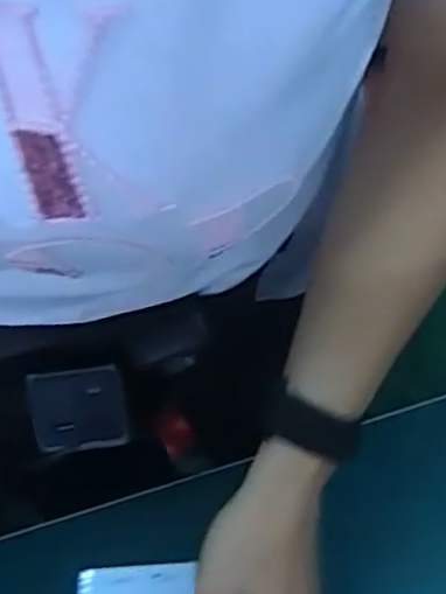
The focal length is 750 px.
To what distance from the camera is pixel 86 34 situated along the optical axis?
0.576 feet

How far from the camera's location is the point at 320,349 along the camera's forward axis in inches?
14.98

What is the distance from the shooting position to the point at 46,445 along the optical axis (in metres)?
0.42

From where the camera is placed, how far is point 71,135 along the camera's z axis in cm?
19.0

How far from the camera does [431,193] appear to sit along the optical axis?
0.36 metres

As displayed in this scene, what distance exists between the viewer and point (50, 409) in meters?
0.42

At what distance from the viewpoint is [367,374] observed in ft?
1.22

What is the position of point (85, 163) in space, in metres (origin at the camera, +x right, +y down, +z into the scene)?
(-0.033, -0.031, 0.196)

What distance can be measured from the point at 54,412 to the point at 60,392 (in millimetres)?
12

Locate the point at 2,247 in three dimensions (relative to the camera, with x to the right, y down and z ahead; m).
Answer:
(-0.060, -0.012, 0.219)

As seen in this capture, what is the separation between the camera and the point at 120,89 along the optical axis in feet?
0.60

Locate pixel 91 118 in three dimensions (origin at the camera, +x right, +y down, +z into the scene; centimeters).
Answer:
(-3.0, -4.0, 18.7)

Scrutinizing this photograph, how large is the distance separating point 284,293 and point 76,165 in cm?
29.0

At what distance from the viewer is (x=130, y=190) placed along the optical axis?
20.3 cm

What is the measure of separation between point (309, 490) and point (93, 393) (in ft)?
0.43
